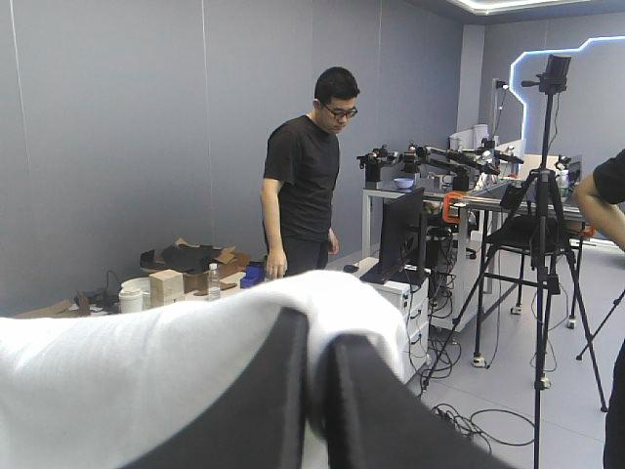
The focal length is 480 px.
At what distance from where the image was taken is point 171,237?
100.89 inches

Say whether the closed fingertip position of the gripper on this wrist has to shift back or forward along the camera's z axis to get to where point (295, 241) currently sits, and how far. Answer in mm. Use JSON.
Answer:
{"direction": "forward", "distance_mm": 1960}

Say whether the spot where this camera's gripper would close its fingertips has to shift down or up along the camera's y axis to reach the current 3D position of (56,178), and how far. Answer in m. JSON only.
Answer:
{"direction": "up", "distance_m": 0.176}

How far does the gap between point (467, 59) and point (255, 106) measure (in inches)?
112.82

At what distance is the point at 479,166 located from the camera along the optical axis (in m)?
3.12

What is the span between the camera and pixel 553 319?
11.394ft

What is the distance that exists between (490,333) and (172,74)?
2.56m

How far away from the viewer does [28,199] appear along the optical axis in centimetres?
201.6

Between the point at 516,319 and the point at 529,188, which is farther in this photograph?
the point at 516,319

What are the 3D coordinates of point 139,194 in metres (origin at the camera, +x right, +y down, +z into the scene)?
(-0.849, -0.084, 2.386)

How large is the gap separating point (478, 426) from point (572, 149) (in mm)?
2848

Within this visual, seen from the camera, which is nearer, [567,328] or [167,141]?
[167,141]

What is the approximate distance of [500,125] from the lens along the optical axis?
459.0 cm

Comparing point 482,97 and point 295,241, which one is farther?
point 482,97

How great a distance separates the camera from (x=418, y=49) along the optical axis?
4293mm

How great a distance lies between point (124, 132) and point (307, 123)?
90.7 centimetres

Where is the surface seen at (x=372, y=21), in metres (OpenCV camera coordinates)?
(0.469, -1.465, 3.720)

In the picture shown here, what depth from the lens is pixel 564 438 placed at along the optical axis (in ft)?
7.45

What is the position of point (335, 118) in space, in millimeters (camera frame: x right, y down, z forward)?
(100, -389, 2010)

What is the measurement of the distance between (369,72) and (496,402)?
2472mm

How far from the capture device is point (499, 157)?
331.0 cm

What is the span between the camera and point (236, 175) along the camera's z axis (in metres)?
2.85

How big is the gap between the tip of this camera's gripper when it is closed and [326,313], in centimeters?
1.5

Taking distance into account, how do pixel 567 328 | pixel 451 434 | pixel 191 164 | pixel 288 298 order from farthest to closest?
pixel 567 328 → pixel 191 164 → pixel 288 298 → pixel 451 434

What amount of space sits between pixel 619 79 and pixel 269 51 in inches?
114.10

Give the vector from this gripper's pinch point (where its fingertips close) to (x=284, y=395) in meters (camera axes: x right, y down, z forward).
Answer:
(-0.006, -0.002, -0.044)

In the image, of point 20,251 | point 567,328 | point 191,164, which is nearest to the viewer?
point 20,251
